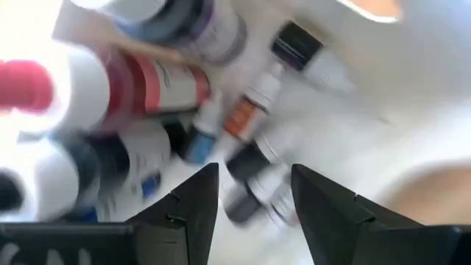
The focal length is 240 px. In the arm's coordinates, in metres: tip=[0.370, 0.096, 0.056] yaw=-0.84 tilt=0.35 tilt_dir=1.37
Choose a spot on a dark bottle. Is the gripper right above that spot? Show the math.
Dark bottle: at (250, 193)
Going straight down, the gripper lands at: (267, 162)
Offset right in the picture ≈ -0.009 m
Offset up in the picture ≈ -0.019 m
Picture right, in the arm's axes = (cos(yaw), sin(yaw)) = (cos(-0.84), sin(-0.84)) = (0.667, -0.745)
Picture up, in the arm's axes = (-sin(yaw), cos(yaw)) = (0.745, 0.667)
Move = offset right × picture right + offset up × picture up = -0.009 × (0.667, -0.745) + (-0.019) × (0.745, 0.667) = (-0.020, -0.006) m
New position = tip + move = (0.370, 0.096) + (-0.020, -0.006) = (0.350, 0.090) m
Distance to move = √((-0.020)² + (-0.006)²) = 0.021 m
Lined up (within 0.02 m)? 0.021 ≥ 0.02, so no
